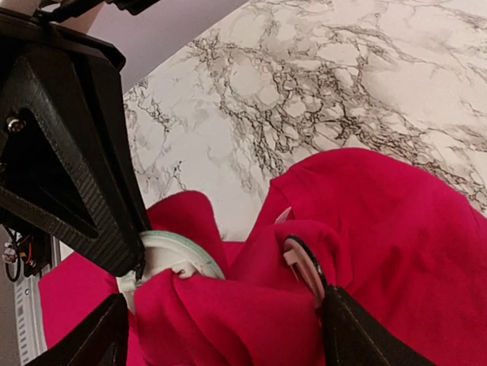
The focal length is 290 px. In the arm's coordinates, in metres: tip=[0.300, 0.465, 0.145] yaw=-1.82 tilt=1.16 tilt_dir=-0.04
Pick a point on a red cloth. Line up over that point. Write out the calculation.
Red cloth: pixel (392, 236)
Spot straight below the gripper: (222, 308)
Error right in the image ≈ 0.076 m
Error up in the image ≈ 0.044 m
Image right, in the arm's axes = (cos(yaw), sin(yaw)) = (cos(-1.82), sin(-1.82)) = (-0.247, -0.969)
Image up, in the arm's axes = (-sin(yaw), cos(yaw)) = (0.969, -0.247)
Move = error right × image right + error up × image up = 0.076 × (-0.247, -0.969) + 0.044 × (0.969, -0.247) = (0.024, -0.085) m
Target = tip + move = (0.300, 0.465) + (0.024, -0.085) = (0.324, 0.380) m
Distance to move = √(0.024² + (-0.085)²) = 0.088 m
Lined up to begin with (within 0.02 m)? 0.088 ≥ 0.02, so no
